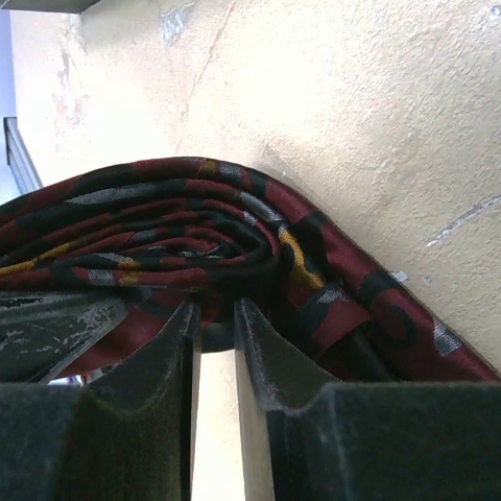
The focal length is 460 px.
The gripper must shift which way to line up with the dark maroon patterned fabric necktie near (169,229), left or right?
left
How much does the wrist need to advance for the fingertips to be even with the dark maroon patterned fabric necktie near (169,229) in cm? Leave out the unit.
1.6
